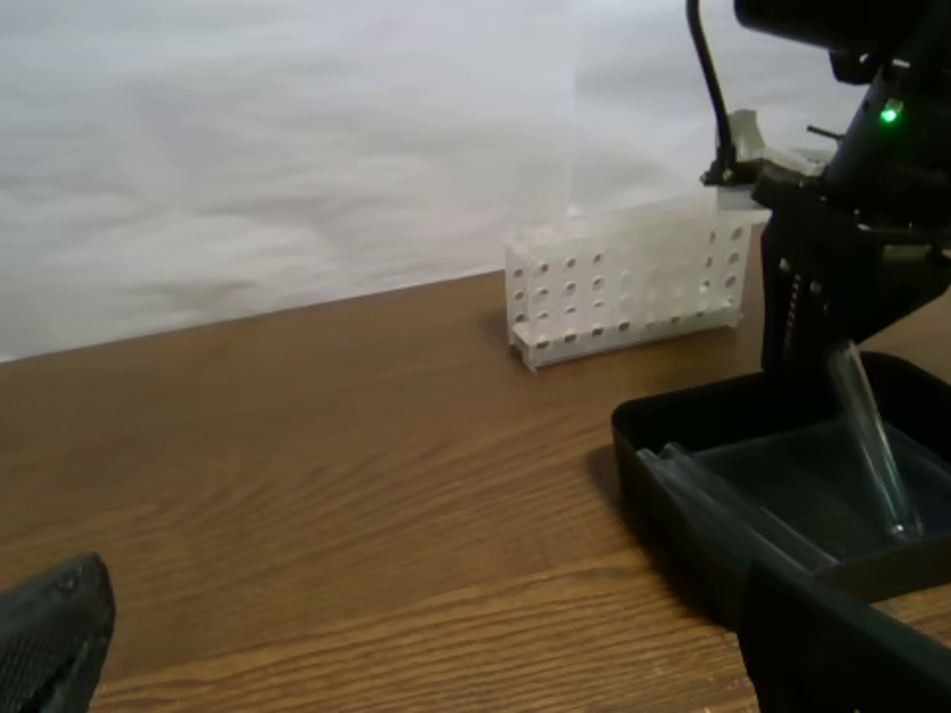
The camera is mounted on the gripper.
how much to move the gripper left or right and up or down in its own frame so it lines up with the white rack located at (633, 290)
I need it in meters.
0.134 to the right and 0.095 down

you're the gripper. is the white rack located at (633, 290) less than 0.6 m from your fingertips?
Yes

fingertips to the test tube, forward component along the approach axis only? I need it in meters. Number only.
0.211

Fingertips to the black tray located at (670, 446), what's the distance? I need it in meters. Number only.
0.311

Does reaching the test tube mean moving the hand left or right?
right

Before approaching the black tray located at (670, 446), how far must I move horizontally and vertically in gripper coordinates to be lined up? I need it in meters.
0.129 to the right and 0.138 down

